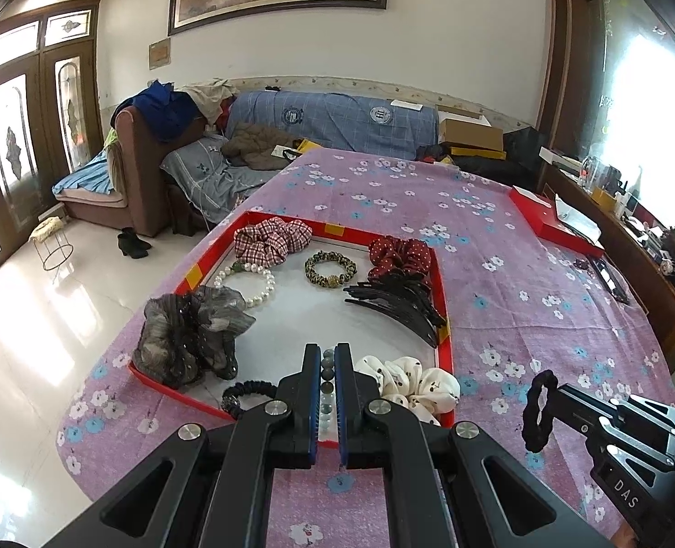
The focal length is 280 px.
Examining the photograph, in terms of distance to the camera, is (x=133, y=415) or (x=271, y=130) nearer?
(x=133, y=415)

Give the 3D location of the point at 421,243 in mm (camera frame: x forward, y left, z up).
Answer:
(339, -105, 38)

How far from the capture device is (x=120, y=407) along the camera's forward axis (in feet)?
0.543

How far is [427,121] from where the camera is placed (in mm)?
1475

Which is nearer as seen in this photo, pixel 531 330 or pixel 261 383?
pixel 261 383

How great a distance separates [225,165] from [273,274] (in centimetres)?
157.8

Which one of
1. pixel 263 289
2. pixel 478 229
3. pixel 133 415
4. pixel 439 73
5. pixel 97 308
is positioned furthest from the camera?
pixel 439 73

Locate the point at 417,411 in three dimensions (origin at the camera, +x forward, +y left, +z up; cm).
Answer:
(18.0, -5.8, -9.9)

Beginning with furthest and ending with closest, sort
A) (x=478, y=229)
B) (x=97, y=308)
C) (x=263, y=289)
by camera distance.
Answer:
(x=97, y=308), (x=478, y=229), (x=263, y=289)

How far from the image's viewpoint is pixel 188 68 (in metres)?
1.731

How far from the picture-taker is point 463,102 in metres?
1.513

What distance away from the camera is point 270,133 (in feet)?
5.365

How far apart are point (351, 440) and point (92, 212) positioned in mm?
2624

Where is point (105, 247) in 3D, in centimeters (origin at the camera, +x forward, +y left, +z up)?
(154.2, 170.9, 21.0)

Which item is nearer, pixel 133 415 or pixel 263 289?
pixel 133 415

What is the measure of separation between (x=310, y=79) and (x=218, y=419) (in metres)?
2.143

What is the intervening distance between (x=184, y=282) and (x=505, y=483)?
293 millimetres

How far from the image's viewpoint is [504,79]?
51.86 inches

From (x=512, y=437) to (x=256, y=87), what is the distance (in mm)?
2380

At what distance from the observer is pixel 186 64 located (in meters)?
1.710

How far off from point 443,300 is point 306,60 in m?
2.090

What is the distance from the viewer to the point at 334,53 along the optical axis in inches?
60.48

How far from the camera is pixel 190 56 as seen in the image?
165.4 centimetres
